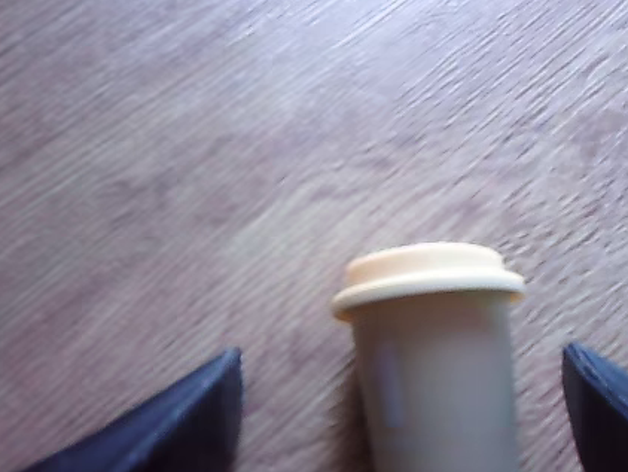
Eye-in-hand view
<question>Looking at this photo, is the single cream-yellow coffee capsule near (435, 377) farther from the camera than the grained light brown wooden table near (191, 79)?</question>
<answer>no</answer>
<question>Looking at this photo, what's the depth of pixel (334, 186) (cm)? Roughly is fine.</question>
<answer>about 16cm</answer>
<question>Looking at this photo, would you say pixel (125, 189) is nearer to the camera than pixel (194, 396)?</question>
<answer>no</answer>
